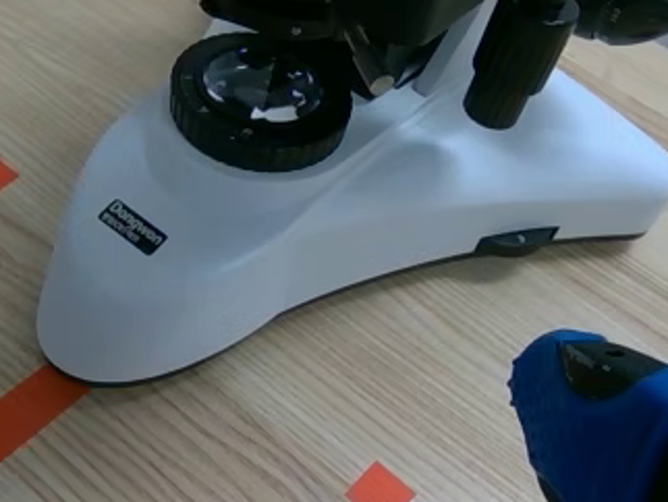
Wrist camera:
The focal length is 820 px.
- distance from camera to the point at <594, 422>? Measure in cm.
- 10.1 centimeters
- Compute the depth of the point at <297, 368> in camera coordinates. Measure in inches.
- 12.6 inches
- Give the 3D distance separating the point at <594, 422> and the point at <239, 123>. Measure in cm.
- 20.0 centimeters
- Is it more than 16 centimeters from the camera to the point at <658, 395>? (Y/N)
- N
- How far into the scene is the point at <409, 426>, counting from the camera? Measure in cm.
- 31.4 centimeters
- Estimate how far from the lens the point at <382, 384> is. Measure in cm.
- 32.4 centimeters
